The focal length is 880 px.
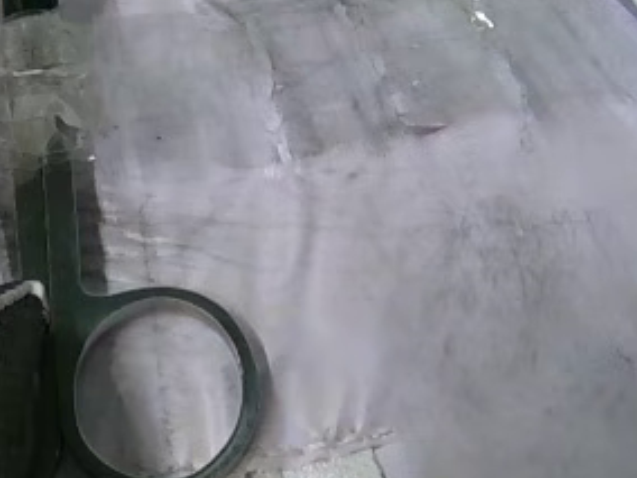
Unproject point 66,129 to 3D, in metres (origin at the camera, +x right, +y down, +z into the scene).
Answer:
(-0.036, -0.016, 0.123)

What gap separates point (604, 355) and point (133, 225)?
6.0 centimetres

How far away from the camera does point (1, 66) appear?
12.9cm

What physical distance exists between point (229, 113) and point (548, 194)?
0.046 m

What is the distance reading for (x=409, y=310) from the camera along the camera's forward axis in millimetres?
108

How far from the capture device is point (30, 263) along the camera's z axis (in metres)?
0.107

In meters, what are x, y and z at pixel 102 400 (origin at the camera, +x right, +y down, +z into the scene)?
(-0.024, 0.018, 0.097)

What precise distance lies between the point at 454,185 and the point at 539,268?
1.7 cm

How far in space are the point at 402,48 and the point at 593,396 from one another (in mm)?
64

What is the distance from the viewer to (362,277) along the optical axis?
0.365 feet

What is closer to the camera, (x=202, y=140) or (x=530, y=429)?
(x=530, y=429)

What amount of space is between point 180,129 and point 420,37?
42mm

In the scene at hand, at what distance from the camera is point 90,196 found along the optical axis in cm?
11.7

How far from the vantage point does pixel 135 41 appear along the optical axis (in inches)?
5.53

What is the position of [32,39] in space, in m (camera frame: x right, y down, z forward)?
(-0.044, -0.030, 0.132)

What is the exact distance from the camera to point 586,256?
11.5 cm

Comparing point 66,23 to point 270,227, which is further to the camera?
point 66,23

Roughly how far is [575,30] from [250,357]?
0.082 metres

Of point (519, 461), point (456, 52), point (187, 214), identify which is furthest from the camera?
point (456, 52)

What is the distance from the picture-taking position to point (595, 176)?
12.4cm

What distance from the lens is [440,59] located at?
0.138 m

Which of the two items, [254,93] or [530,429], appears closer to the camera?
[530,429]

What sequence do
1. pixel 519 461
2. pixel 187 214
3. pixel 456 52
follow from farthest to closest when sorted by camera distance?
pixel 456 52
pixel 187 214
pixel 519 461
